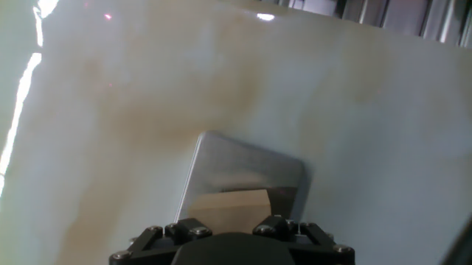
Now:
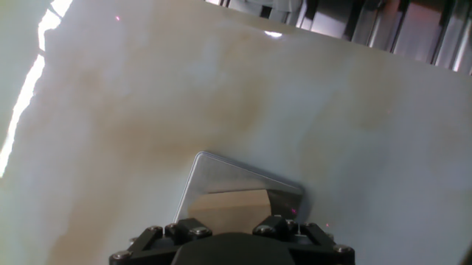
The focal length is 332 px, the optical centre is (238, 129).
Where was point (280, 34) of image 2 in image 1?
[273, 16]
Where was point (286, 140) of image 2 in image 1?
[285, 119]
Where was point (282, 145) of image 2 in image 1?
[281, 123]
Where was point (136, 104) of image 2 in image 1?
[136, 92]
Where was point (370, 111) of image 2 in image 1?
[364, 86]
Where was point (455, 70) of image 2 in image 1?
[442, 41]
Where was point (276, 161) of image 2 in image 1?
[276, 139]
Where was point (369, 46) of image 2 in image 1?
[360, 23]
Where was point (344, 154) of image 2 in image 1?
[340, 129]
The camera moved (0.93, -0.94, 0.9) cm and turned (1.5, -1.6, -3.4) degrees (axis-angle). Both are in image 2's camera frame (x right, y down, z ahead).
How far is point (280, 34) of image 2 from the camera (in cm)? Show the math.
In image 1: (273, 16)
Lens distortion: small
Corrected for the turn = (273, 16) rotated by (-1.5, 1.6, 3.4) degrees = (288, 28)
Disparity in x = 288 - 280 = 8 px, too small to triangulate
Depth ~ 31.5 cm
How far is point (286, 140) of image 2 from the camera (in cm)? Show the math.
In image 1: (285, 119)
Lens distortion: small
Corrected for the turn = (285, 119) rotated by (-1.5, 1.6, 3.4) degrees = (295, 131)
Disparity in x = 295 - 286 = 9 px, too small to triangulate
Depth ~ 31.3 cm
